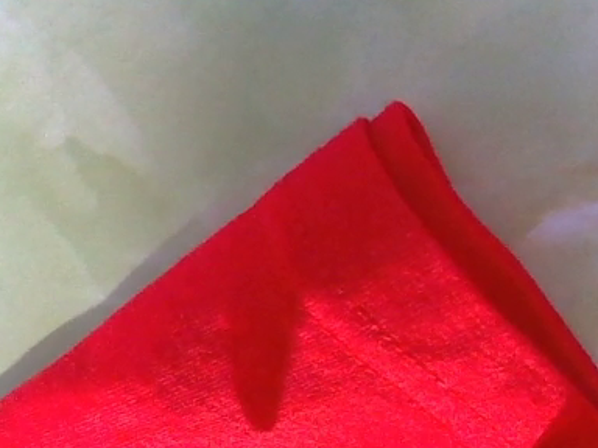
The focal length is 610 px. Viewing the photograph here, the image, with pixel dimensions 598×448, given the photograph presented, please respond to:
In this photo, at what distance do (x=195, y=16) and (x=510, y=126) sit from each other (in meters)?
0.05

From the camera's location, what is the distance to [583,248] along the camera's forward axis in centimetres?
7.9

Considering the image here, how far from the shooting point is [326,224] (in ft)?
0.29

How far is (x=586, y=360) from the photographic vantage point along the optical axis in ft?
0.27

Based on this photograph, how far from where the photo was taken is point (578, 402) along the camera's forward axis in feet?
0.26

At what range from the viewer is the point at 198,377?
10.1 cm

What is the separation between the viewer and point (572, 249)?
79mm

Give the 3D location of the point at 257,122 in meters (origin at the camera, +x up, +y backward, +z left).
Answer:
(0.015, -0.091, 0.006)

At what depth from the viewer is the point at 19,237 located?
0.11 m

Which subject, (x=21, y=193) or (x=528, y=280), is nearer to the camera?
(x=528, y=280)

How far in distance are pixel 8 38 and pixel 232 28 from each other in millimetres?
39

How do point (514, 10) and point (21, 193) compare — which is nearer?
point (514, 10)

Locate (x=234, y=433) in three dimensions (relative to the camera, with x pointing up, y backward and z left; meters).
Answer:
(-0.035, -0.101, 0.011)

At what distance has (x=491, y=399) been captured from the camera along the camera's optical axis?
3.31 inches

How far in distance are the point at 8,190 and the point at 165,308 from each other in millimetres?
35

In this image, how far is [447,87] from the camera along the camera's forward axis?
81mm

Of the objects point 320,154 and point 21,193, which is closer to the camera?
point 320,154

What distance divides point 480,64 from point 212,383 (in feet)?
0.21

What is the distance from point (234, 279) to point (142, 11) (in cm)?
4.2

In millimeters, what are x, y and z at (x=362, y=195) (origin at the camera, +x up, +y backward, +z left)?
(4, -87, -9)

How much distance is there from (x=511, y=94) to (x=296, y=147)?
0.03m
